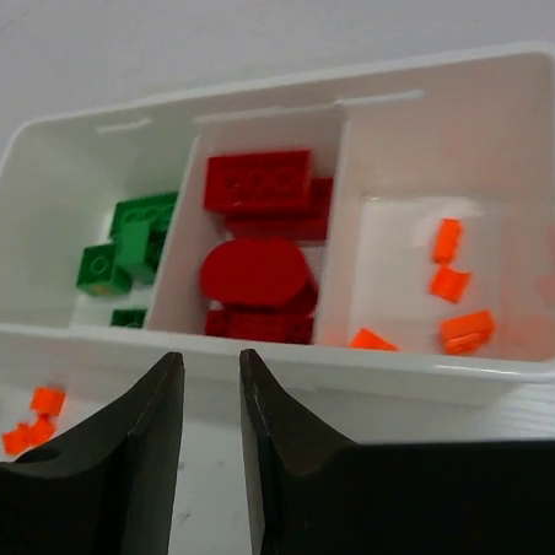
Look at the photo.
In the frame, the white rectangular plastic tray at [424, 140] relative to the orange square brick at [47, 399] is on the right.
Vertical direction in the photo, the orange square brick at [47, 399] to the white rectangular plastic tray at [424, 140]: up.
